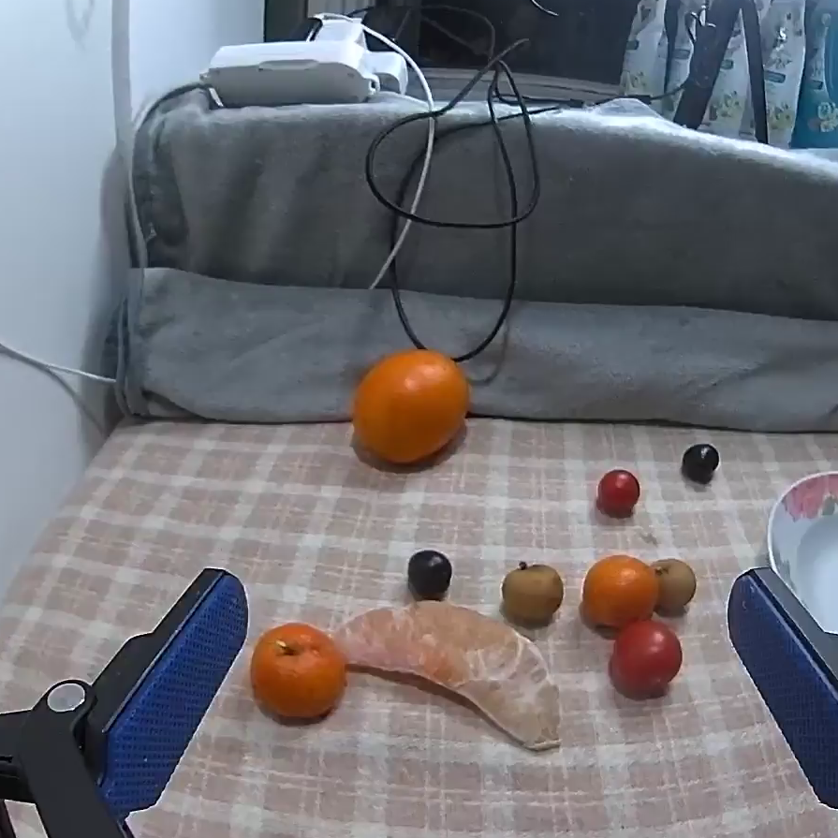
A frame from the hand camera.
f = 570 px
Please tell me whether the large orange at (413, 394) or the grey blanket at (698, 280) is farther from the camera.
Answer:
grey blanket
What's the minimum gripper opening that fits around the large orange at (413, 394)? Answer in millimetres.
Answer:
70
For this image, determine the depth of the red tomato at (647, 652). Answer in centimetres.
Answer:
22.4
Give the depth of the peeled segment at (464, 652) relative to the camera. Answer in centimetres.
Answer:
22.5
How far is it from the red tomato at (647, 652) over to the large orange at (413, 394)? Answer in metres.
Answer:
0.193
